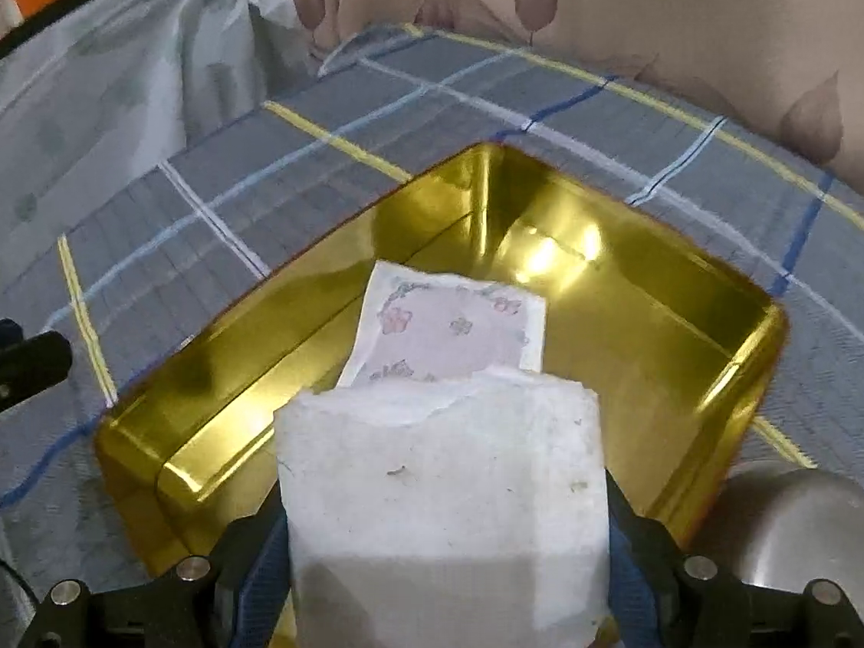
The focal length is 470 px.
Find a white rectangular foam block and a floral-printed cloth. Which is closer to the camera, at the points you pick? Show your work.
White rectangular foam block: pixel (448, 521), depth ≈ 8.8 cm
Floral-printed cloth: pixel (456, 330), depth ≈ 20.1 cm
Comparison: 8.8 < 20.1
Answer: white rectangular foam block
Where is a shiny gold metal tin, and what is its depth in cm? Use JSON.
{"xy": [701, 322], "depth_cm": 20.4}
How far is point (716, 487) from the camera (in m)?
0.124
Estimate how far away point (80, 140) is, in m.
0.526
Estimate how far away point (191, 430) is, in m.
0.187
